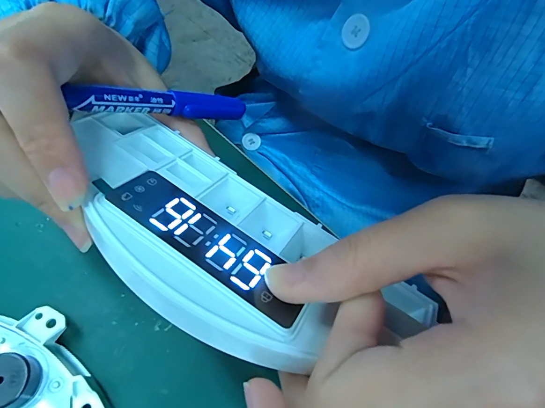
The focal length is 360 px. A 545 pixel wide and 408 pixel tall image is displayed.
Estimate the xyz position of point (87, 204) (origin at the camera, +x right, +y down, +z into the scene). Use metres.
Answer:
(-0.060, 0.000, 0.116)

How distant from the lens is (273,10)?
26.7cm

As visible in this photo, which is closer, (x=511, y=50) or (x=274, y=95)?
(x=511, y=50)

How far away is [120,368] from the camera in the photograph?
0.562 feet

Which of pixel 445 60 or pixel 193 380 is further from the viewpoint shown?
pixel 445 60

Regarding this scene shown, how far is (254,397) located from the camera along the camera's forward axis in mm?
106

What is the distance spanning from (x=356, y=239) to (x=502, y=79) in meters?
0.158

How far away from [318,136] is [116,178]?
254 mm

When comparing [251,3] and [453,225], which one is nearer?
[453,225]

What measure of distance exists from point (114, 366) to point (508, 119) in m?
0.253

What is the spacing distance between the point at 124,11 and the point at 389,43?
14.9 centimetres

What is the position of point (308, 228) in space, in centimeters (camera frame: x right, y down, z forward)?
(1.5, 1.0, 14.6)

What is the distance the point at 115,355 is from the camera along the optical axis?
174mm

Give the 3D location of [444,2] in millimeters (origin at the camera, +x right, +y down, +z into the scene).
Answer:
(84, -99, 176)

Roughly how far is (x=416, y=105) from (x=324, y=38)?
0.253ft

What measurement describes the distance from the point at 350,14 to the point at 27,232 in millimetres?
234

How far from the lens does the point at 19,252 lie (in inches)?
7.73

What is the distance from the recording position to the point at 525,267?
0.287 feet

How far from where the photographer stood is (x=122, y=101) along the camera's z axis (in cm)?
14.1

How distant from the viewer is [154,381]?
169 millimetres

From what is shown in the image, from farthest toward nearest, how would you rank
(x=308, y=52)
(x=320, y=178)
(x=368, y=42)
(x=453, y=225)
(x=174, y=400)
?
(x=320, y=178)
(x=308, y=52)
(x=368, y=42)
(x=174, y=400)
(x=453, y=225)

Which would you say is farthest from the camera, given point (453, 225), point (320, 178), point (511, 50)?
point (320, 178)

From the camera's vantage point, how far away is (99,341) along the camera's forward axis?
0.177 m
